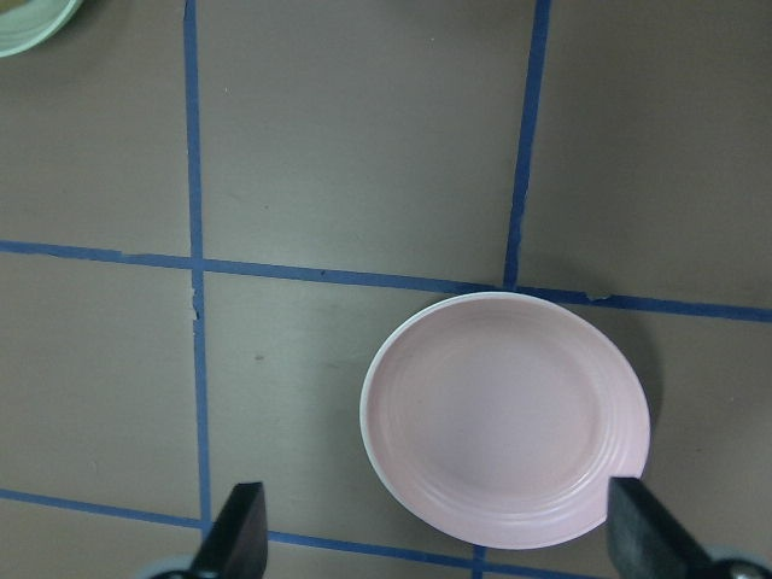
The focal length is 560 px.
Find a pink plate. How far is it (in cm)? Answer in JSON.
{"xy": [502, 409], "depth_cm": 43.3}
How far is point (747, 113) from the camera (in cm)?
36.4
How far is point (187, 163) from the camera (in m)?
0.428
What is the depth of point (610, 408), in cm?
41.2
